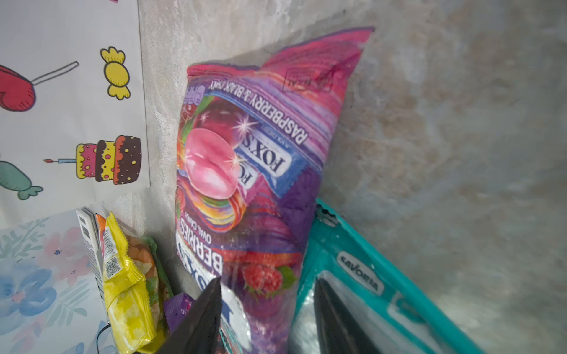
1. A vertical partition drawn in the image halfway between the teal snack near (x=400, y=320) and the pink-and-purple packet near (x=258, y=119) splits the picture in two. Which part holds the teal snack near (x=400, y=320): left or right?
right
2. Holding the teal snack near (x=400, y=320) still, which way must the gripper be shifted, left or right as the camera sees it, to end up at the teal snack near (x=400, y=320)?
right
